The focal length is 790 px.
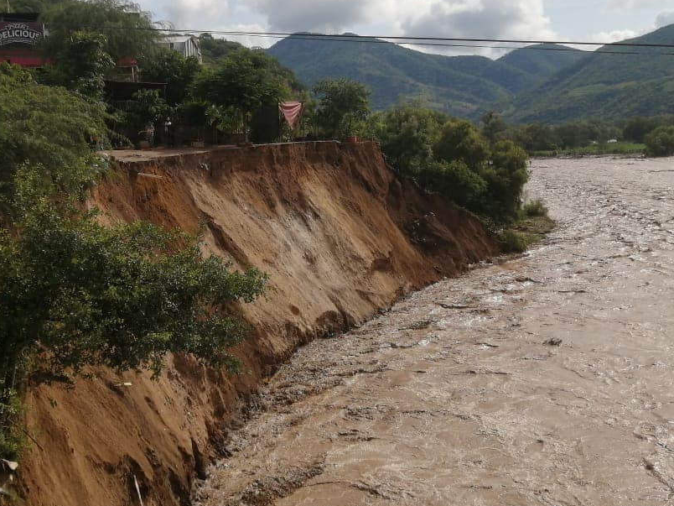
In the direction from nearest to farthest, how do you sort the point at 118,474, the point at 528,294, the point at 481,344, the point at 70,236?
the point at 70,236, the point at 118,474, the point at 481,344, the point at 528,294

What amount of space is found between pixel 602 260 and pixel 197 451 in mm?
21788

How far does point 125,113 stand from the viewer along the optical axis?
24.1 m

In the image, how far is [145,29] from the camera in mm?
31873

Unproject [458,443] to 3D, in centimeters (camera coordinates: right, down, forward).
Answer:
(207, 330, 1436)

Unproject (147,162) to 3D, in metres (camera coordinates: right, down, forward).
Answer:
(-4.45, -2.13, 18.29)

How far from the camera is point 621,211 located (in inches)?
1727

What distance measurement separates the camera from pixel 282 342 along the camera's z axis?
18.8 metres

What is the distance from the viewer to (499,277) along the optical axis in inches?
1133

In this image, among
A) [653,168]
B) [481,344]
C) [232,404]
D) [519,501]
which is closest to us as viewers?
[519,501]

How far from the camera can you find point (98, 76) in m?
24.9

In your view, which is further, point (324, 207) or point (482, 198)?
point (482, 198)

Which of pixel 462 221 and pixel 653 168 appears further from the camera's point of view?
pixel 653 168

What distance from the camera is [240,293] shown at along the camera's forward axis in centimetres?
889

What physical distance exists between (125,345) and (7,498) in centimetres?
196

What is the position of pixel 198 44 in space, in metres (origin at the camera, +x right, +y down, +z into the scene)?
(-10.12, -15.25, 56.62)

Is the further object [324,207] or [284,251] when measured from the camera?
[324,207]

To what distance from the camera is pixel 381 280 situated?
25521 mm

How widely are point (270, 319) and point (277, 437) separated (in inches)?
189

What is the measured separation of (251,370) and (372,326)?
6202mm

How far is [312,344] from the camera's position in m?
20.0

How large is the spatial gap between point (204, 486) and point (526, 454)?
546 centimetres

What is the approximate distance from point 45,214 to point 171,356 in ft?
19.8
